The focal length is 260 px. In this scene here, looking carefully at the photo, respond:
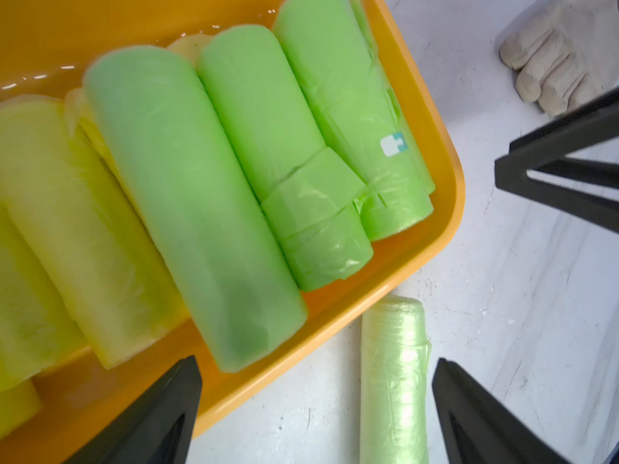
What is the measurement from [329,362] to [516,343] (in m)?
0.199

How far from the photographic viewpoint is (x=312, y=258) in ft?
0.410

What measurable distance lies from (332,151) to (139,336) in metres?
0.134

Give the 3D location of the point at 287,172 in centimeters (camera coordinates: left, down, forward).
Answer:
(1.0, -2.6, 12.5)

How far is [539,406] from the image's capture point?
248 millimetres

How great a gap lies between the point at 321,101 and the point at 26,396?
0.219 meters

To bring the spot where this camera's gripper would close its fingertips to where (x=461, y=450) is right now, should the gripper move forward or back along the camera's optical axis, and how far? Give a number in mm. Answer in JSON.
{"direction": "back", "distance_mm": 18}

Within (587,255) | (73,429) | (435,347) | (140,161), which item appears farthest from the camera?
(587,255)

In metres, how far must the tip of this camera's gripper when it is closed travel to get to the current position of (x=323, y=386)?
0.132

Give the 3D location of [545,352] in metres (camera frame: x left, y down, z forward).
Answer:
(-0.252, 0.121, 0.258)

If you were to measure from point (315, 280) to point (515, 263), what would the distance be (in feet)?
0.838

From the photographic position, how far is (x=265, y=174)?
127 millimetres

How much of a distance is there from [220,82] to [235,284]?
90mm

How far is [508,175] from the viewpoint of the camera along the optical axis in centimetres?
14.0

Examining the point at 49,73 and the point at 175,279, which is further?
the point at 49,73

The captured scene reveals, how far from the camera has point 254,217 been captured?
121mm

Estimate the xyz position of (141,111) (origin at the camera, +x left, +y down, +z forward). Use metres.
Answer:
(0.068, -0.046, 0.111)

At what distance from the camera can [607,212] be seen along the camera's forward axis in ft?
0.367

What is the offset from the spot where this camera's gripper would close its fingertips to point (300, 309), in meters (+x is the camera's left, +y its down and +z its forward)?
(0.011, -0.015, 0.029)

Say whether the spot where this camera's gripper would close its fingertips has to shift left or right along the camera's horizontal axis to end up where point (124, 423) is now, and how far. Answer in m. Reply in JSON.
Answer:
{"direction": "left", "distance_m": 0.054}

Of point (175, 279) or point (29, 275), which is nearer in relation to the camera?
point (175, 279)

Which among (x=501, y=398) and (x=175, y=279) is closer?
(x=175, y=279)

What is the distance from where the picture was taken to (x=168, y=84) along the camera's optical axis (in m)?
0.115

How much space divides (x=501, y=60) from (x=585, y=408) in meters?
0.383

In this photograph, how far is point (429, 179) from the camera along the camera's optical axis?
15.1 cm

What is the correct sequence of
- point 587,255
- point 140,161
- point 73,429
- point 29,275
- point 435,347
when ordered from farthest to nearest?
point 587,255, point 435,347, point 73,429, point 29,275, point 140,161

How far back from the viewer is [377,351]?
0.188 m
